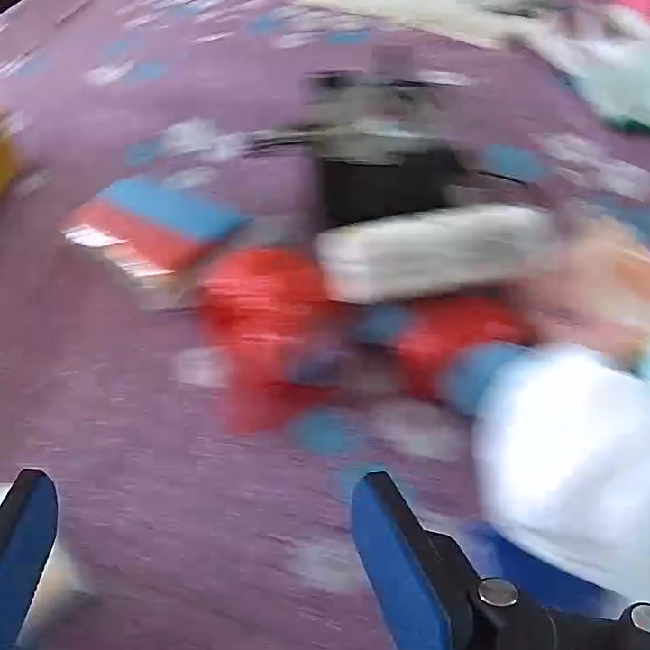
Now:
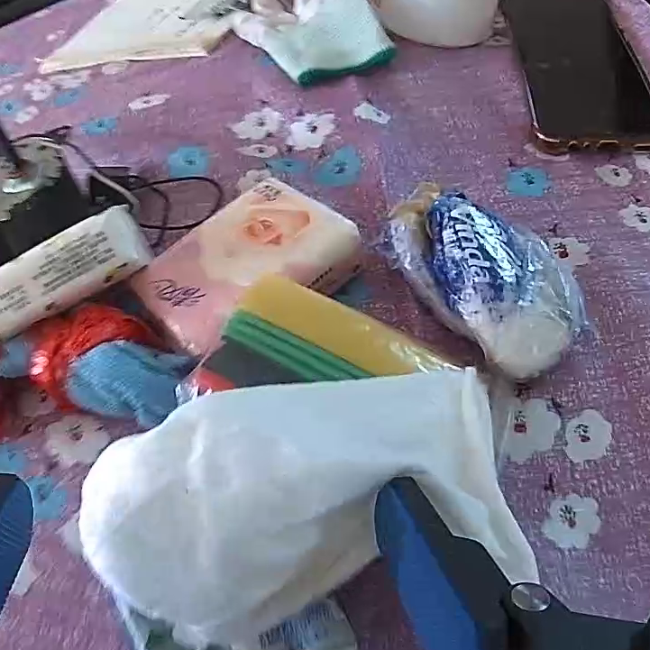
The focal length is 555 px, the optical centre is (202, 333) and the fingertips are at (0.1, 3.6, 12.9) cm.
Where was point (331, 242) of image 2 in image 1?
out of view
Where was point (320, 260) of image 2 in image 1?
out of view
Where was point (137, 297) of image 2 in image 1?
[511, 301]
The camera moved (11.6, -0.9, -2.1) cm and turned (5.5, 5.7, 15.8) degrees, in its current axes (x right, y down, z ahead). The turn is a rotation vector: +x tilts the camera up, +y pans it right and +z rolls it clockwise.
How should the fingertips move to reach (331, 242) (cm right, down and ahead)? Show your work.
In image 1: out of view, so can't triangulate
Depth: about 19.6 cm
Right of the camera: about 4.7 cm
Down from the camera: about -3.3 cm
From the fingertips = (right, down, depth) - fingertips = (4.7, -3.3, 19.6) - (0.1, 3.6, 12.9) = (4.6, -6.9, 6.7) cm
Is that point where the fingertips would close? no
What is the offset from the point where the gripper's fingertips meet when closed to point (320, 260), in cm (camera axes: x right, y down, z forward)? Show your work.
In image 1: out of view, so can't triangulate
Depth: about 19.5 cm
Right of the camera = (x - centre x) * depth / focal length = (320 - 202) * 19.5 / 555 = 4.1 cm
Down from the camera = (y - centre y) * depth / focal length = (260 - 333) * 19.5 / 555 = -2.6 cm
From the fingertips = (right, down, depth) - fingertips = (4.1, -2.6, 19.5) - (0.1, 3.6, 12.9) = (4.0, -6.2, 6.6) cm
Is that point where the fingertips would close? no
